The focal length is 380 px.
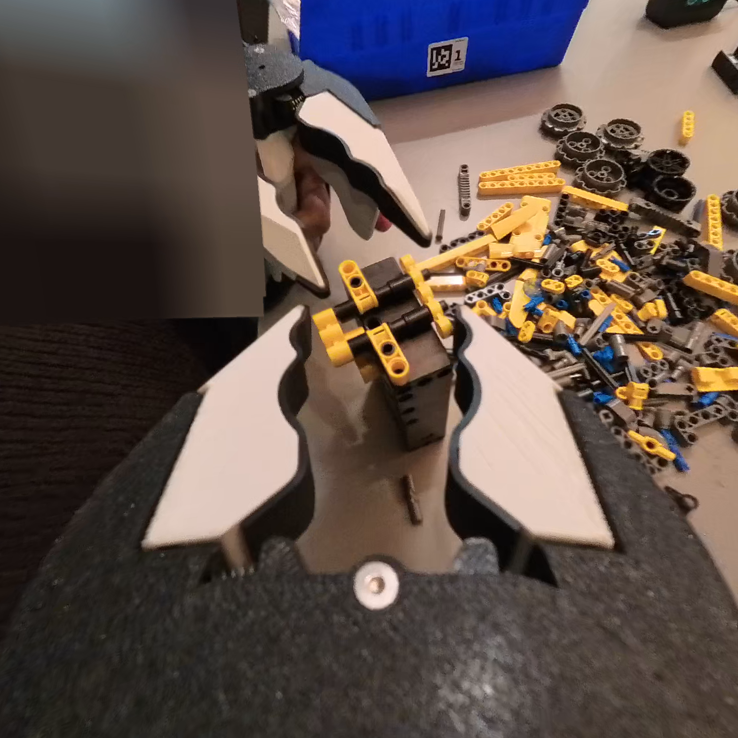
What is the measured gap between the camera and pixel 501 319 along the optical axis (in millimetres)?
249

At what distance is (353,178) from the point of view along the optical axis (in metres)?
0.173

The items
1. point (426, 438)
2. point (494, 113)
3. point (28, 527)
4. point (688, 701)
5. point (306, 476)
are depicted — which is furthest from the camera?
point (494, 113)

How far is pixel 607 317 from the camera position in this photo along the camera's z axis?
24.3 cm

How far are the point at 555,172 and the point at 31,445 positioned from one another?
39.2cm

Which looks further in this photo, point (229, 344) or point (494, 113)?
point (494, 113)

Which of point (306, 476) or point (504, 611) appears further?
point (306, 476)

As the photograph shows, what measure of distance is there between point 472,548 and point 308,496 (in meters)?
0.032

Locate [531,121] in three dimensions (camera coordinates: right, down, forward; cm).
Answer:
(16.1, -24.5, 35.2)

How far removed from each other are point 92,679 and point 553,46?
541mm

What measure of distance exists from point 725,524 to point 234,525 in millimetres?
251

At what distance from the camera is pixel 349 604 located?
52 mm

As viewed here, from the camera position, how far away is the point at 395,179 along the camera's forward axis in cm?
15.8

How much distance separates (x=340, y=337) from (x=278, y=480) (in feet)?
0.234

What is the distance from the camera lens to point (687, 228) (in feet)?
0.888

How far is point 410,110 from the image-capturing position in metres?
0.375

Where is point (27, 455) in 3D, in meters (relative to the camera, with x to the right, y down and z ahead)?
(-0.133, 0.033, 0.158)

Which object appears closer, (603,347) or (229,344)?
(603,347)

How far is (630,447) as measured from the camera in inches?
8.29

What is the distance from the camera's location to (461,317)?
0.123 m

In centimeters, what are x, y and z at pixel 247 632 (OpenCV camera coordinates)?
(-1.5, 3.3, 5.0)

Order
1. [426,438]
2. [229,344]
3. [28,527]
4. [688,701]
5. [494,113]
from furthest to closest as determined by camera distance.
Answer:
[494,113] → [229,344] → [426,438] → [28,527] → [688,701]

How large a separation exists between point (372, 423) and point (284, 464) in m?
0.164
